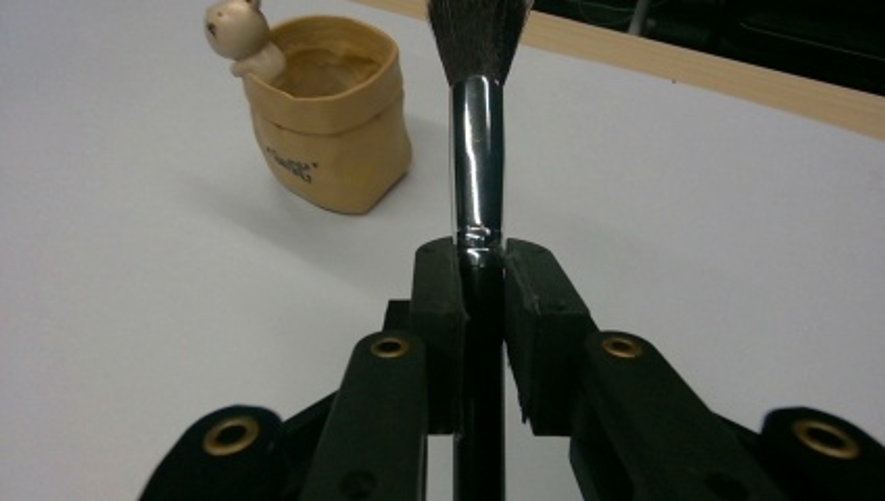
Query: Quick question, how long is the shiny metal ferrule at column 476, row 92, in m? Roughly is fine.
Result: I'd say 0.04m.
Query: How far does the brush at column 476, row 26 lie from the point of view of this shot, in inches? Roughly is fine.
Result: Looks like 3in.
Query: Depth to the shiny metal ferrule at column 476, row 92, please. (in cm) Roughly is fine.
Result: Roughly 9cm from the viewpoint.
